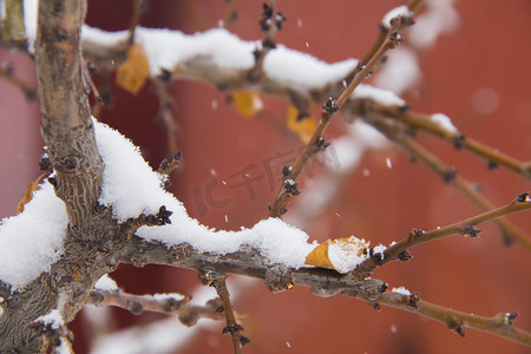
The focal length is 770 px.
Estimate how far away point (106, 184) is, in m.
0.389
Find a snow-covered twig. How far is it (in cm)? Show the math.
Location: (157, 305)
Endpoints: (89, 296), (222, 313)
Apparent size = sqrt((222 - 89)^2 + (313 - 296)^2) = 134 px
Actual size ≈ 8.0 cm
Depth = focal length * actual size / apparent size = 770 * 8.0 / 134 = 46.0 cm
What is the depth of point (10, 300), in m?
0.393
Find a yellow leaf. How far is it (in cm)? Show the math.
Location: (339, 254)
Endpoints: (305, 261), (366, 249)
Apparent size = sqrt((366 - 305)^2 + (261 - 249)^2) = 62 px
Actual size ≈ 3.2 cm
Depth = focal length * actual size / apparent size = 770 * 3.2 / 62 = 39.7 cm
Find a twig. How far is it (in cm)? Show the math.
Location: (327, 119)
Endpoints: (270, 214), (400, 18)
Apparent size = sqrt((400 - 270)^2 + (214 - 18)^2) = 235 px
Actual size ≈ 12.2 cm
Depth = focal length * actual size / apparent size = 770 * 12.2 / 235 = 40.0 cm
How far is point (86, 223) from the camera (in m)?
0.390
